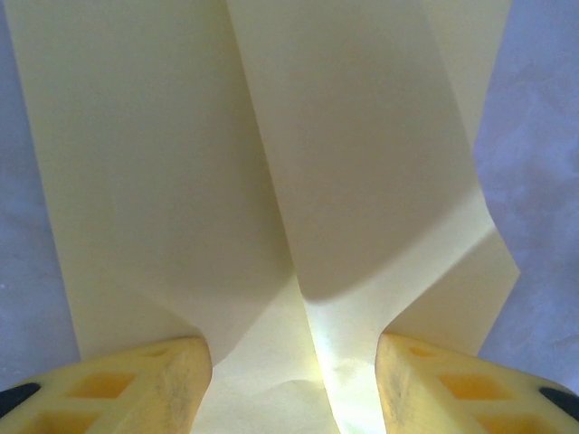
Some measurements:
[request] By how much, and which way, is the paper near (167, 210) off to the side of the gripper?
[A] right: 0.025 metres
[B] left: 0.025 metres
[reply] [B] left: 0.025 metres
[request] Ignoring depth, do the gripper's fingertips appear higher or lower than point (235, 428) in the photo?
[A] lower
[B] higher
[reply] [B] higher
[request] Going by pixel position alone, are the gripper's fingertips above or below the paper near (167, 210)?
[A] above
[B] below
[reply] [B] below
